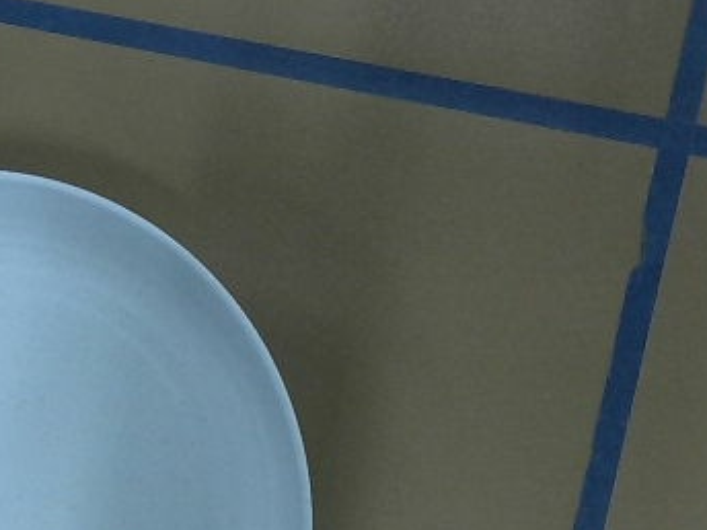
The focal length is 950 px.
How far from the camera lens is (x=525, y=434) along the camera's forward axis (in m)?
0.323

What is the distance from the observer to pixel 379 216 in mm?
327

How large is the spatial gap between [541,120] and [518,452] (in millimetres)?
112

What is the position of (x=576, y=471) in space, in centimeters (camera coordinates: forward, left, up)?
(32.2, -7.4, -6.9)

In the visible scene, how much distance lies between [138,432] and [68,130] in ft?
0.359

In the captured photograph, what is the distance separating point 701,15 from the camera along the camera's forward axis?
12.75 inches

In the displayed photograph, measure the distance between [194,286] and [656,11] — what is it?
177mm

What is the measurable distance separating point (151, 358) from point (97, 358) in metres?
0.019

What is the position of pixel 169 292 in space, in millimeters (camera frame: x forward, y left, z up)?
(310, 61, -9)

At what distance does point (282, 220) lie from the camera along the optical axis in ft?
1.077

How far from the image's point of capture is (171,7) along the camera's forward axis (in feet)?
1.081

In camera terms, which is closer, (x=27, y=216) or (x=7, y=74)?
(x=27, y=216)

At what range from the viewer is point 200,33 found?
329mm

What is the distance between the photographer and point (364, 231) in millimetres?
327

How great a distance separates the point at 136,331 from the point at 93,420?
3.5 centimetres

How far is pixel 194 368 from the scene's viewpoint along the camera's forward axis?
1.034 feet

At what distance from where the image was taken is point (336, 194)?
32.7cm

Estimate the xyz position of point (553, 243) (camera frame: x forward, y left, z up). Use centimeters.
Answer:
(32.4, -6.6, 0.7)

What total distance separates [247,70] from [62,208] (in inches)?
3.12
